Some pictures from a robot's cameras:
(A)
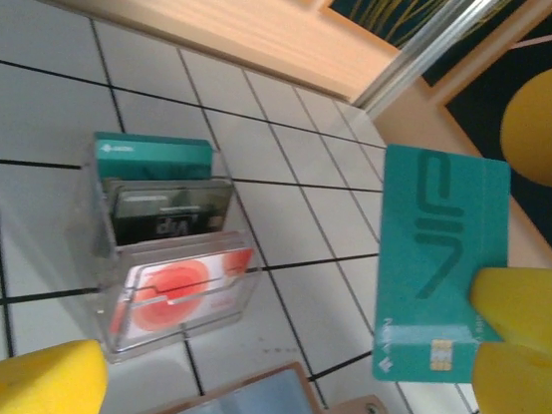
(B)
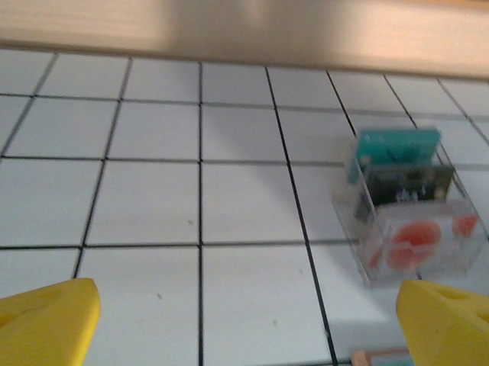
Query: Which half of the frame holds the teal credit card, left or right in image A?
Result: right
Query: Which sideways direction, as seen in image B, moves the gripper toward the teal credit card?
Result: right
